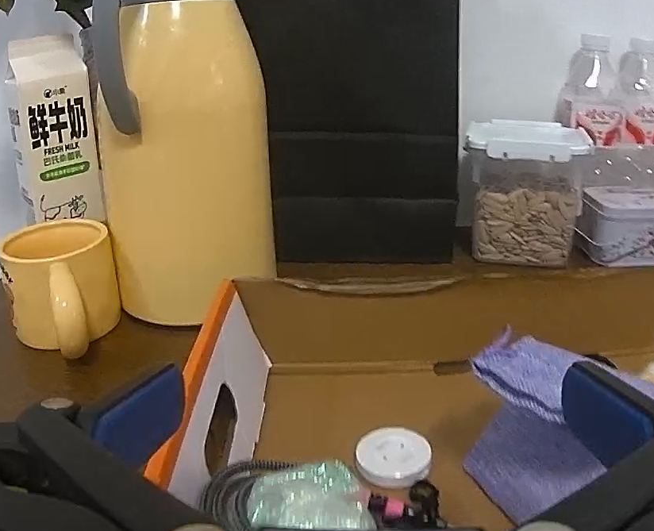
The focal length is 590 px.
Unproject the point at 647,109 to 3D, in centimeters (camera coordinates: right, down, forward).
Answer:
(34.9, -16.7, 56.5)

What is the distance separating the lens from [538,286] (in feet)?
1.219

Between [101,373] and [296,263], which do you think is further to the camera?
[296,263]

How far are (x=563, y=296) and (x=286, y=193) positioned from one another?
11.49 inches

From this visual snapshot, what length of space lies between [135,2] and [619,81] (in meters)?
0.511

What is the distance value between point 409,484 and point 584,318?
17.9cm

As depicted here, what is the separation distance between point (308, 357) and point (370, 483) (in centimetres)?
11.7

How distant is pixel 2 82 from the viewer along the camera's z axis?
66.0 centimetres

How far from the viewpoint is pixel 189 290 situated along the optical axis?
45.3 centimetres

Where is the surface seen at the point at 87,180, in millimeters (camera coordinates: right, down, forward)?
(-231, -78, 534)

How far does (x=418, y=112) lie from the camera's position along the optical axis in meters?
0.525

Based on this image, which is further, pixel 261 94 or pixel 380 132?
pixel 380 132

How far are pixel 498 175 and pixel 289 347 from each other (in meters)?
0.266

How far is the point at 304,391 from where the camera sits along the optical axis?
377mm

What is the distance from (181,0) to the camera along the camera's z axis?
392mm

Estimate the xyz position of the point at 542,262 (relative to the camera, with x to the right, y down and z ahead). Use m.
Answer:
(0.208, -0.001, 0.547)

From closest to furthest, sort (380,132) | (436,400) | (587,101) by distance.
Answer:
1. (436,400)
2. (380,132)
3. (587,101)

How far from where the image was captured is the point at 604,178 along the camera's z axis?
0.591m

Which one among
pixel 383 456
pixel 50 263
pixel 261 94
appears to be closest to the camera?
pixel 383 456

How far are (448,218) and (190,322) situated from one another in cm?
25.9

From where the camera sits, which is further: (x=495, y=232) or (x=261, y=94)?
(x=495, y=232)

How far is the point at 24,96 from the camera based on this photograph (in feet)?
1.551

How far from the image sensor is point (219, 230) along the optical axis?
1.470ft
